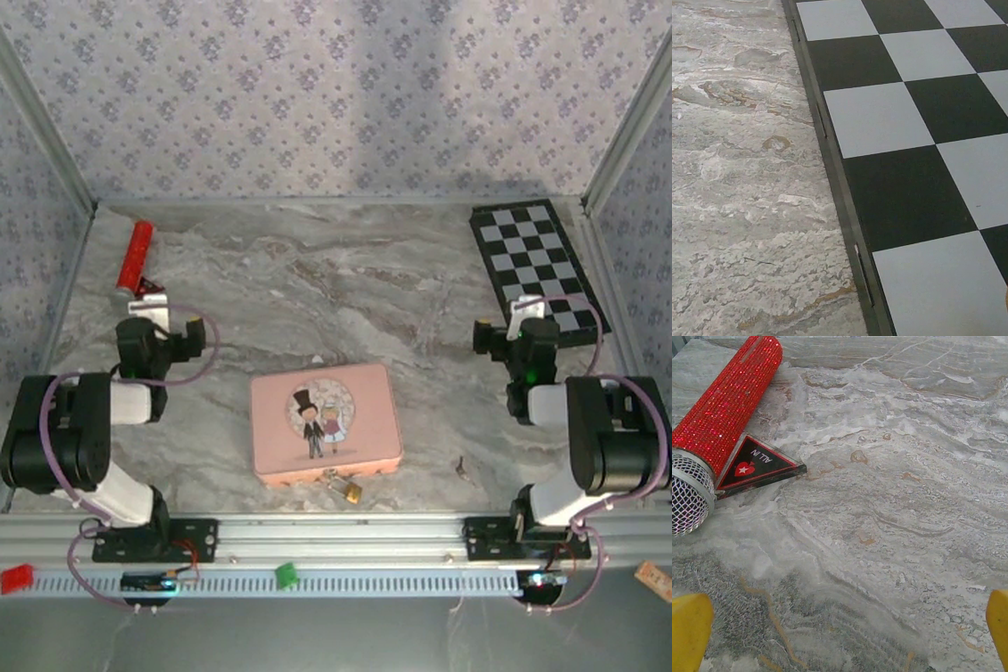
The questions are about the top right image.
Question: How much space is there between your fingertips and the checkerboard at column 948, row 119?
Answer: about 93 mm

